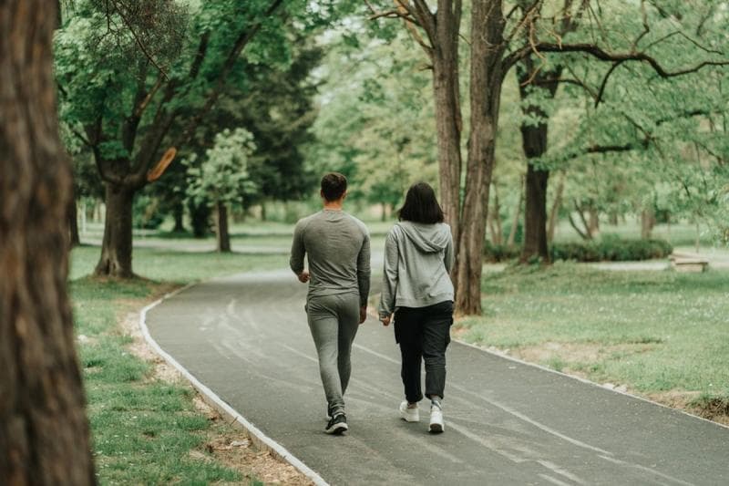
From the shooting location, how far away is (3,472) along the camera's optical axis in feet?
9.21

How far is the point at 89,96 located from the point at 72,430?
19.2 metres

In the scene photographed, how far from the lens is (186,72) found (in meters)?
20.3

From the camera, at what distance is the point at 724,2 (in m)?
18.6

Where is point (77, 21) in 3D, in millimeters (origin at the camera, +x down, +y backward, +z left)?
(-3914, -15703, 5081)

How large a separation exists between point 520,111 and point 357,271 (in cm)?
1660

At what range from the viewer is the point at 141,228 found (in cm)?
6756

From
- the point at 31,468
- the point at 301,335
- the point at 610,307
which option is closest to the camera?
the point at 31,468

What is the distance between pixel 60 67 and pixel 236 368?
10258 mm

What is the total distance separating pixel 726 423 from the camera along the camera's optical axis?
8297mm

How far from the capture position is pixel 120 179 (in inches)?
925

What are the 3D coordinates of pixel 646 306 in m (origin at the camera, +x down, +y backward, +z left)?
(1.24, -17.20, -5.46)

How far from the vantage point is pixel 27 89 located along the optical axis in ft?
9.91

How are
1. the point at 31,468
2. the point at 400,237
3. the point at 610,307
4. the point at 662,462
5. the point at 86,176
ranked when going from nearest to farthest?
the point at 31,468
the point at 662,462
the point at 400,237
the point at 610,307
the point at 86,176

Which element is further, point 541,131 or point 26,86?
point 541,131

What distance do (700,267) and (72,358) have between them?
90.0 ft

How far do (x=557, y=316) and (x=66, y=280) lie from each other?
13.2 meters

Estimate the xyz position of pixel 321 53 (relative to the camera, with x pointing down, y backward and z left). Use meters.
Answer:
(-8.97, -42.06, 2.05)

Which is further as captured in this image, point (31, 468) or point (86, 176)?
point (86, 176)

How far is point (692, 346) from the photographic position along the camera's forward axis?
11812 mm

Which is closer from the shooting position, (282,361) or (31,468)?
(31,468)

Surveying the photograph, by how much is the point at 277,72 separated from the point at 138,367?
31.6 meters

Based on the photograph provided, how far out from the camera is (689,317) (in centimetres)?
1522
